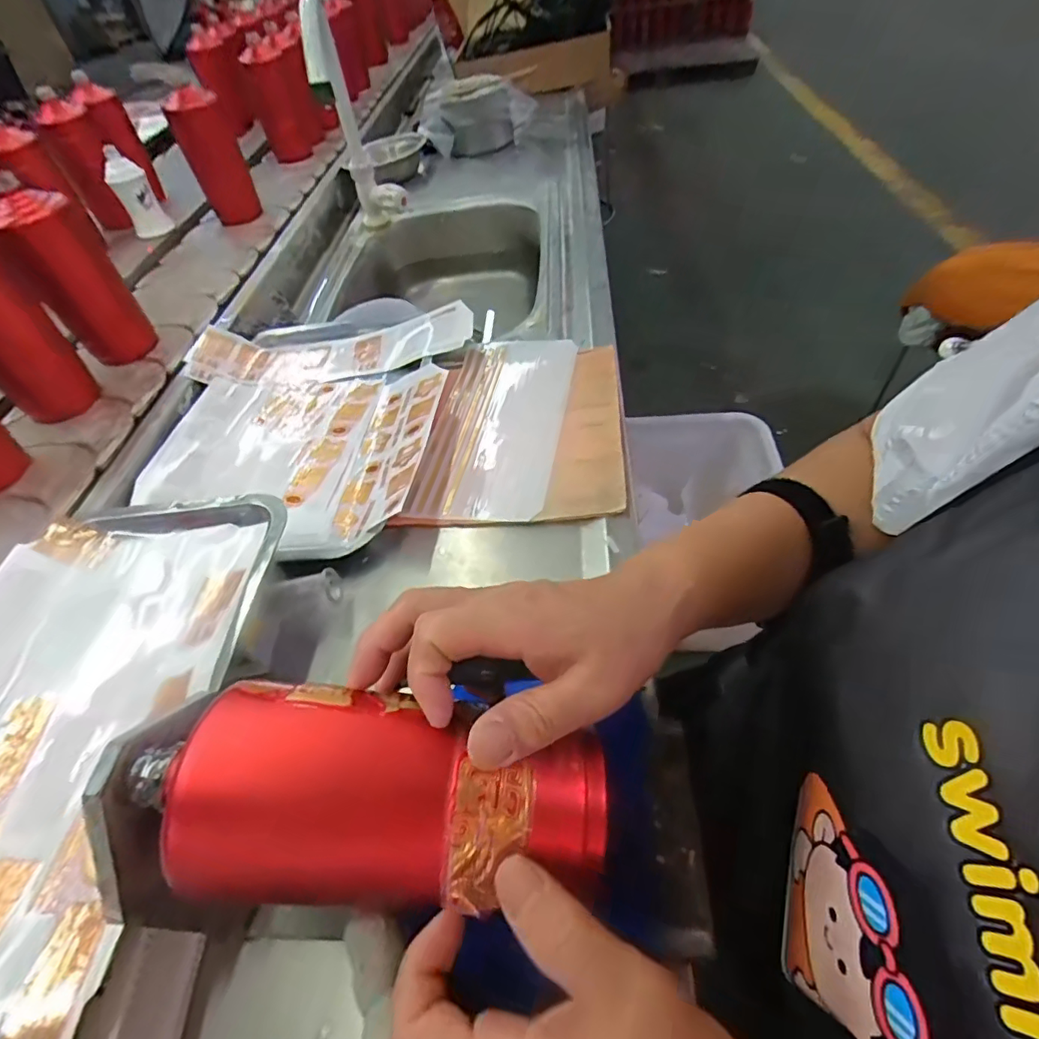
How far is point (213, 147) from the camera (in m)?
0.835
